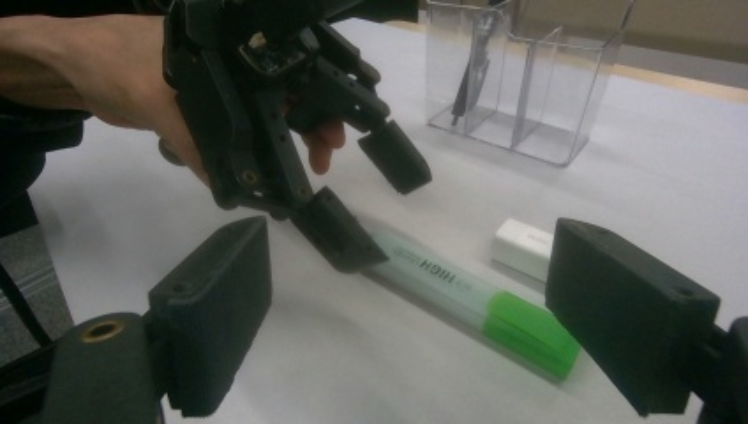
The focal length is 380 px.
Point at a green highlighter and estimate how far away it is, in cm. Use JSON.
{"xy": [512, 322], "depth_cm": 17.2}
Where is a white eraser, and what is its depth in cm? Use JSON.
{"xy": [523, 242], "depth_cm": 20.1}
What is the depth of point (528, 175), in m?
0.281
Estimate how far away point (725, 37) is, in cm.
129.3
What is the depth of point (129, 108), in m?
0.175
